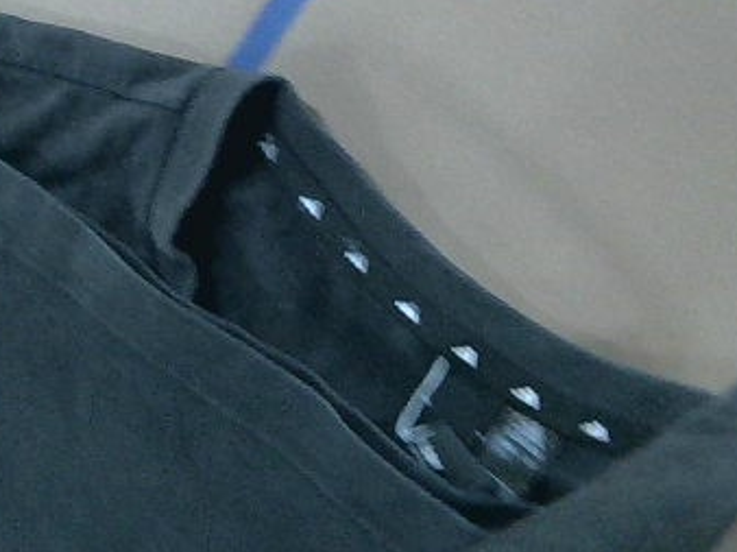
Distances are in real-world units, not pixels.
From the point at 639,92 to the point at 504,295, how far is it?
0.219ft

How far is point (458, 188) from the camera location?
29.0 centimetres

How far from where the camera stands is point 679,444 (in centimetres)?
26.5

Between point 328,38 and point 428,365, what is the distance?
97 millimetres

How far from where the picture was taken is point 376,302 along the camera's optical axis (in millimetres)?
288

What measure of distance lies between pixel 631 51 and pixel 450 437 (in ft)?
0.38

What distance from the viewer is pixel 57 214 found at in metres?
0.29

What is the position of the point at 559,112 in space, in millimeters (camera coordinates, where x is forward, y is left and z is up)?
(285, -53, 46)

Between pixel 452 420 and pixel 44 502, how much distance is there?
12.1 cm

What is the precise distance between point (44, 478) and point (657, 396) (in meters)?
0.17

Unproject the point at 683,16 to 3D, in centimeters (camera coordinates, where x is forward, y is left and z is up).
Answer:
(27.9, -8.5, 7.0)

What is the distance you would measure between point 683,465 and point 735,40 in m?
0.11

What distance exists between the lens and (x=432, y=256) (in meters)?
0.28

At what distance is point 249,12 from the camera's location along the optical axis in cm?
29.0

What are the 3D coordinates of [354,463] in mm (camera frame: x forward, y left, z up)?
(283, 4, -51)

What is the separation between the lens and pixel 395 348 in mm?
289

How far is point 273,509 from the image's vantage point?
287mm

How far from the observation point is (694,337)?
289 millimetres
